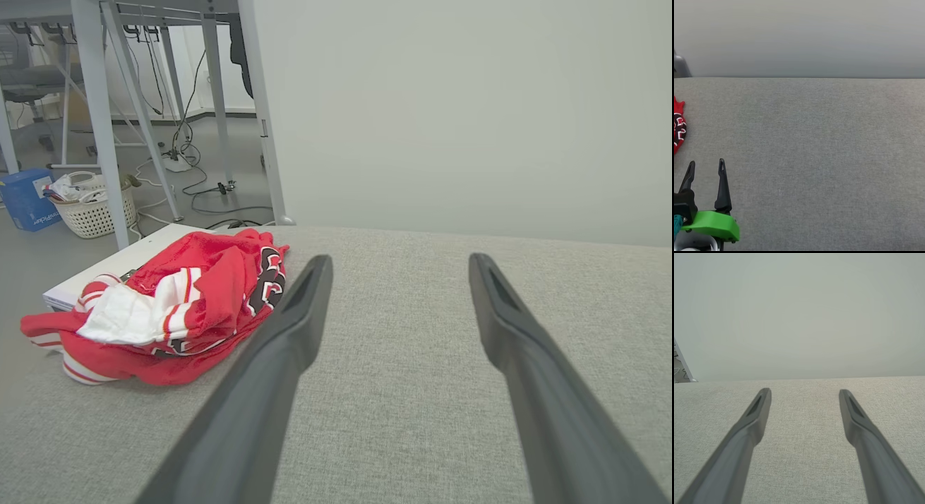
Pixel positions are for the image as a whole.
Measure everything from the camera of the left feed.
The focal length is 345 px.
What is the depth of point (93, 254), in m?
1.108
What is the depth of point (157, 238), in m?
0.830
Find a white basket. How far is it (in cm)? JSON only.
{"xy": [94, 211], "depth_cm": 114.2}
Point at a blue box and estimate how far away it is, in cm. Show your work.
Location: (24, 205)
Edge pixels: (21, 171), (41, 229)
Span in pixels = √((41 − 21)² + (229 − 171)²) = 61 px
Actual span ≈ 21.7 cm
Depth = focal length × actual span ÷ span in pixels = 345 × 21.7 ÷ 61 = 122.7 cm
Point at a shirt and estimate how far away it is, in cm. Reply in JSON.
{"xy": [169, 317], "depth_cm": 22.5}
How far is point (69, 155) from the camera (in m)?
1.920
